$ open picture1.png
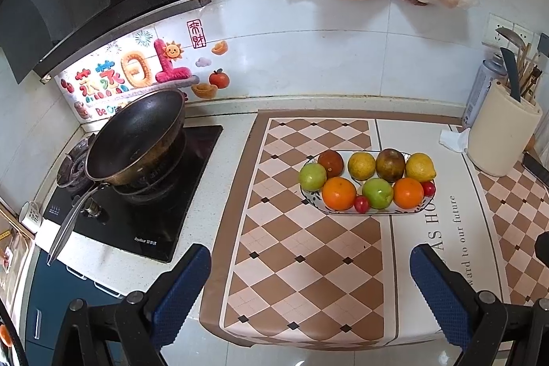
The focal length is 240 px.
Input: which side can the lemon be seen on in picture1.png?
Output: Right
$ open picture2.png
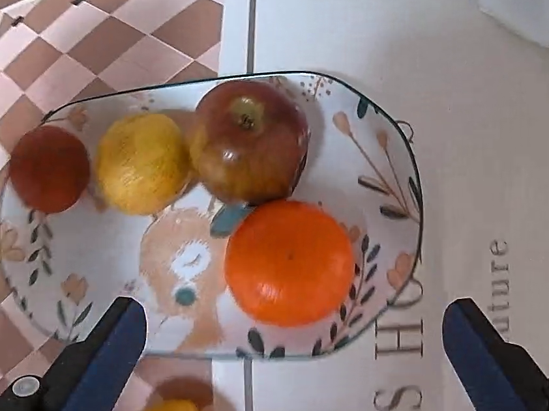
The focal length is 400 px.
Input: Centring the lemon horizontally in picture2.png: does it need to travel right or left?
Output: Right
